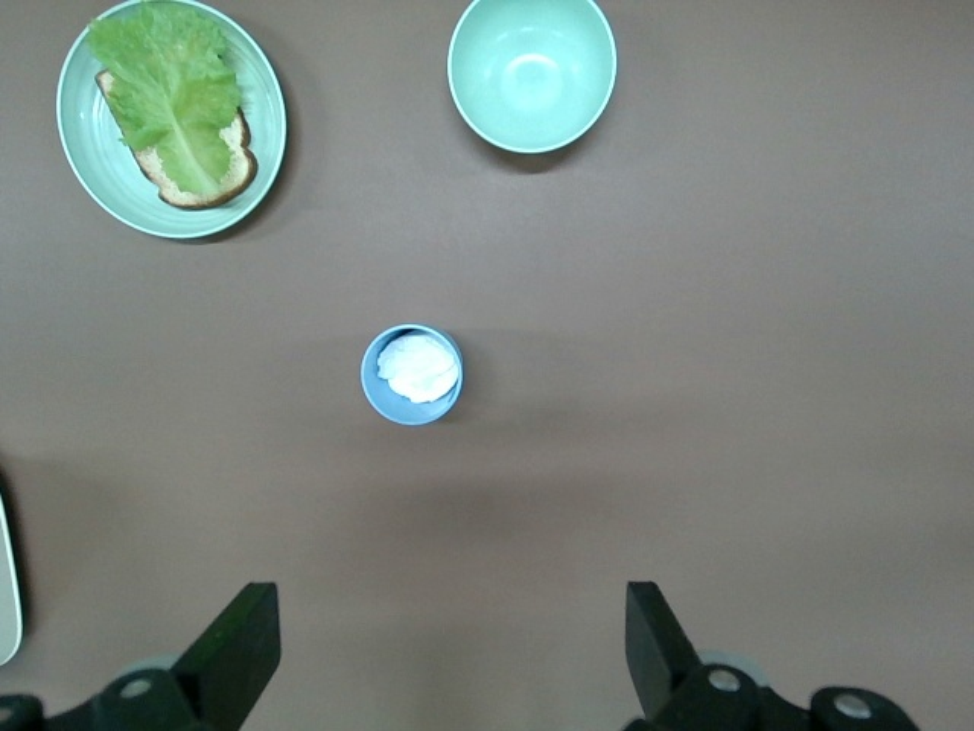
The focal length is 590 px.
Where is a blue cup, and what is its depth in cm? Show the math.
Position in the image: (387, 402)
Opposite edges: (411, 325), (411, 425)
Size in the image = 425 - 325 = 100 px
Physical size ≈ 8.9 cm
Depth = focal length × physical size / size in the image = 590 × 8.9 / 100 = 52.5 cm
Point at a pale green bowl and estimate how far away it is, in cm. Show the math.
Position in the image: (528, 61)
Opposite edges: (448, 76), (615, 76)
Size in the image = 615 - 448 = 167 px
Physical size ≈ 13.6 cm
Depth = focal length × physical size / size in the image = 590 × 13.6 / 167 = 48.0 cm
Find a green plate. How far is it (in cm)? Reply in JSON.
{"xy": [102, 163], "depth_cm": 52.4}
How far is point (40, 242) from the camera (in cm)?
54.9
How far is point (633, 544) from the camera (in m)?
0.583
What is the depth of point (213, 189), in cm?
50.3
